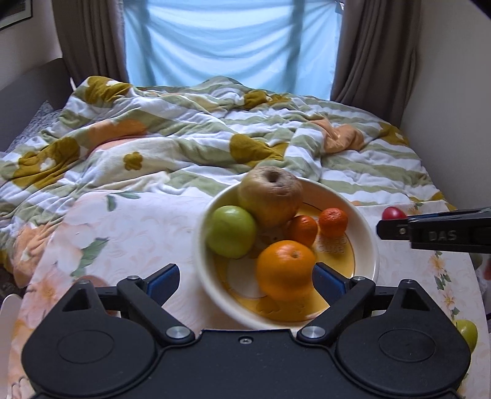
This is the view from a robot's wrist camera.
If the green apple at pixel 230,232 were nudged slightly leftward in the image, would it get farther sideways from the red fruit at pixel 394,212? Yes.
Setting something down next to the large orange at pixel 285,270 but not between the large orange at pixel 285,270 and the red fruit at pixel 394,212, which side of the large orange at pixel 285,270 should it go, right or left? Left.
